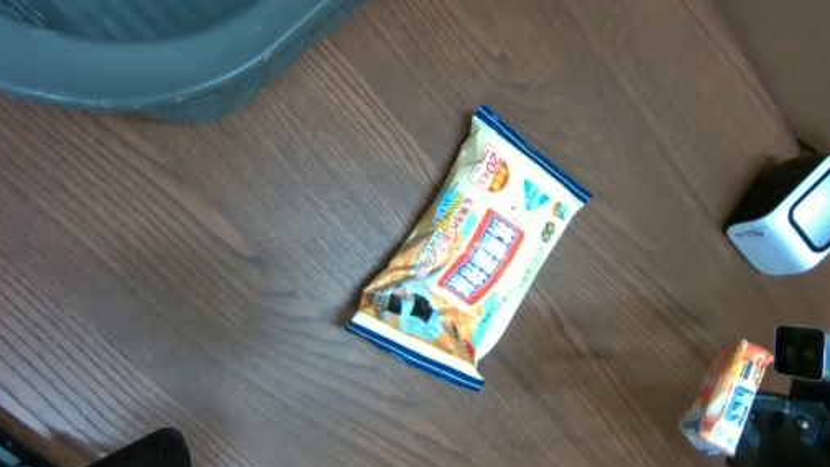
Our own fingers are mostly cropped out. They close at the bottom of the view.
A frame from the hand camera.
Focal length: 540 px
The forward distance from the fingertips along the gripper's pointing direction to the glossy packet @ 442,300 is 32.8 centimeters.
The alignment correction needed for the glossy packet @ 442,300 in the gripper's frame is 1.6 centimeters left and 15.0 centimeters down.
